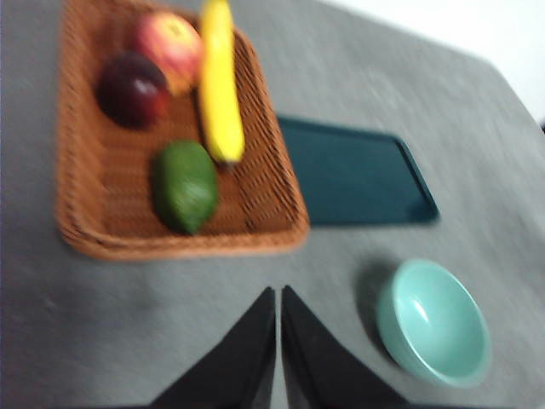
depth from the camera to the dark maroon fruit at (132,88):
33.3 cm.
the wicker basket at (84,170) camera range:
28.6 cm.
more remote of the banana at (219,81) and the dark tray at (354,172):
The dark tray.
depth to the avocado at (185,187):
31.0 cm.
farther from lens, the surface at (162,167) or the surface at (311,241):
The surface at (311,241).
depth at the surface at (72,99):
30.2 cm.
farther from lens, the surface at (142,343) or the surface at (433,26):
The surface at (433,26).
